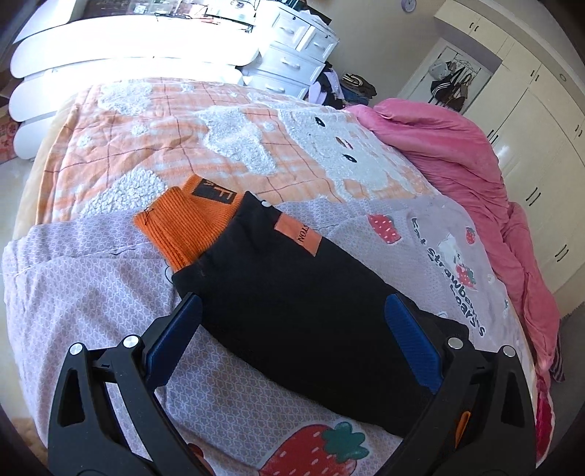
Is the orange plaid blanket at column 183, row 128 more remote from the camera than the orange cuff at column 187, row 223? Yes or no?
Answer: Yes
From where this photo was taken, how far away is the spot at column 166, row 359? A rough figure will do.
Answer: I'd say 7 centimeters.
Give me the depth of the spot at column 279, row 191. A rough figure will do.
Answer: It's 23 centimeters away.
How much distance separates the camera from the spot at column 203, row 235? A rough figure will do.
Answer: 14 centimeters, roughly.
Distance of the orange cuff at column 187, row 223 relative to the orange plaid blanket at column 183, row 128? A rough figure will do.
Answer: My estimate is 15 centimeters.
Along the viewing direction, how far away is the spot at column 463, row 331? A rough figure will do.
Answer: 19 centimeters or so.
